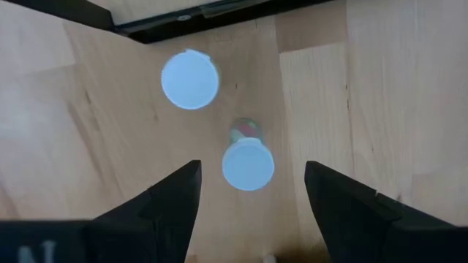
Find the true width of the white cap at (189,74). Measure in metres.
0.026 metres.
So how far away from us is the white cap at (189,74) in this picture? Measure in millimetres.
105 millimetres.
